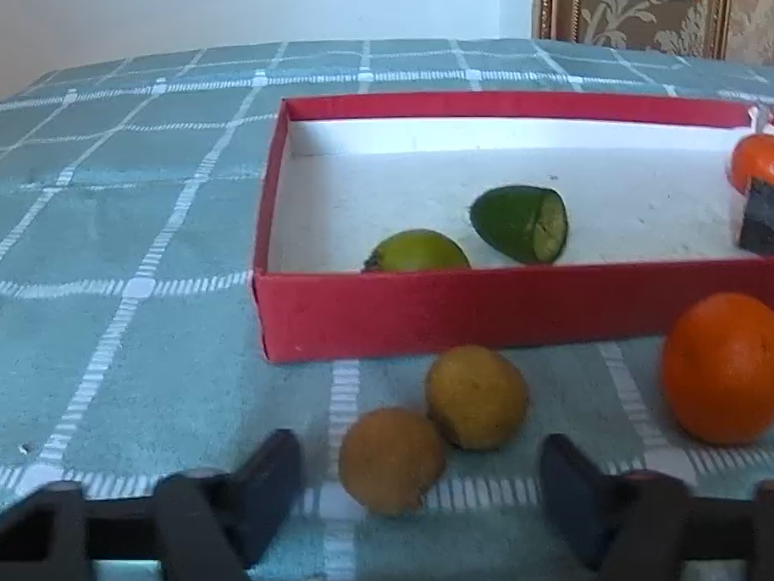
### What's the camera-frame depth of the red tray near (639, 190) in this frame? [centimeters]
About 32 centimeters.

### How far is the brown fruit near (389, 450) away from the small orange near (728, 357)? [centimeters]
Just about 9 centimeters.

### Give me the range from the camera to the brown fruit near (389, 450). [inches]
6 inches or so.

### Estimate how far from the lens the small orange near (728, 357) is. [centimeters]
15 centimeters, roughly.

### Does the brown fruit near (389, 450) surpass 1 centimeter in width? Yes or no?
Yes.

